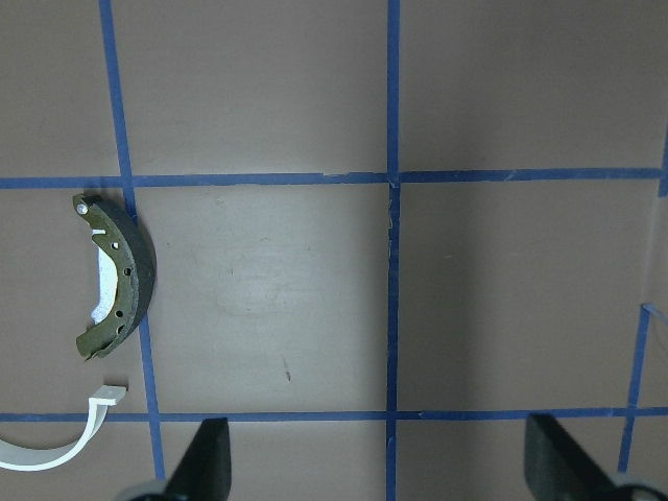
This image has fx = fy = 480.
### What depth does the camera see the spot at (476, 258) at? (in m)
0.451 m.

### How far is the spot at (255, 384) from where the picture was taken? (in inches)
19.1 in.

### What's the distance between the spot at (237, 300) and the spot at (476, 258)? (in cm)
22.9 cm.

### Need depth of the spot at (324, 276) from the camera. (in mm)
457 mm.

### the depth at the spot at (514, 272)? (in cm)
45.4 cm.

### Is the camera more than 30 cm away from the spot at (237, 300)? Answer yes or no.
Yes.

